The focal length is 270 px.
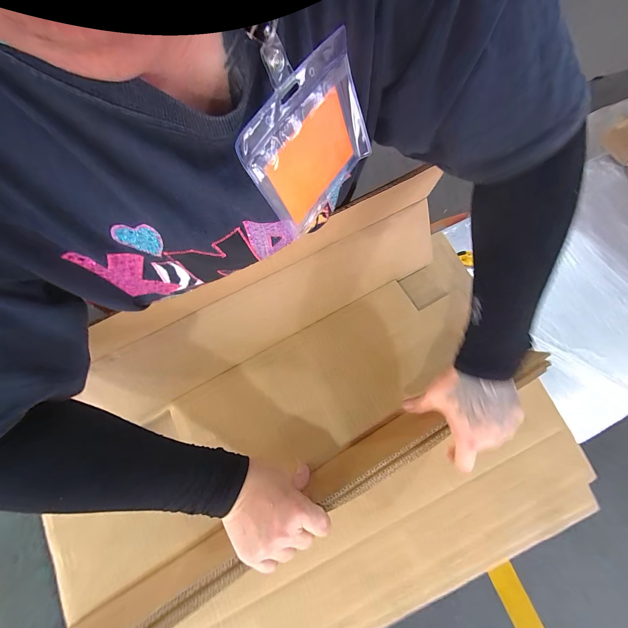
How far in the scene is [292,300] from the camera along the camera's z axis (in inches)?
16.22

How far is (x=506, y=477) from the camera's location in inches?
16.25

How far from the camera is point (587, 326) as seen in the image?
695mm

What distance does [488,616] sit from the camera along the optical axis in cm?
110.7

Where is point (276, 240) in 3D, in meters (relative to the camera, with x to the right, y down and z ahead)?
(-0.033, -0.065, 0.238)

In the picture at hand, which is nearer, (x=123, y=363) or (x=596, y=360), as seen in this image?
(x=123, y=363)

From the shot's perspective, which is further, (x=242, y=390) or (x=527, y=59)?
(x=242, y=390)

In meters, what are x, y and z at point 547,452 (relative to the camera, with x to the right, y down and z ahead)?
(0.360, 0.214, 0.419)

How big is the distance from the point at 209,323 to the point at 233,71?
29.2cm

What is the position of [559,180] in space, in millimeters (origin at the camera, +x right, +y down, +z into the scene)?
(209, -114, 231)

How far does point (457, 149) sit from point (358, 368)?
299 mm

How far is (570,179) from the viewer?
231mm

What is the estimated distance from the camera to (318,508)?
0.982 feet

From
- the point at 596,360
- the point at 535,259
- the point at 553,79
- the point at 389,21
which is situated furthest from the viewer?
the point at 596,360

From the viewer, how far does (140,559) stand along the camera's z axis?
0.343m

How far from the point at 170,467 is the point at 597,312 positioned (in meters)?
0.979

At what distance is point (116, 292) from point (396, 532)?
468 millimetres

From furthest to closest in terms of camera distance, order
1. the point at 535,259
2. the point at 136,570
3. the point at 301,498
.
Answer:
the point at 136,570 → the point at 301,498 → the point at 535,259

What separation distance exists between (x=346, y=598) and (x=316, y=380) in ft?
0.929

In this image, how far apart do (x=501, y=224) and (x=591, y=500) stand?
45.0cm

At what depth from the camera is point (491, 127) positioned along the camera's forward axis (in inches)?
8.24

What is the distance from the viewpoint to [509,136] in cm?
21.4

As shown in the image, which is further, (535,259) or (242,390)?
(242,390)
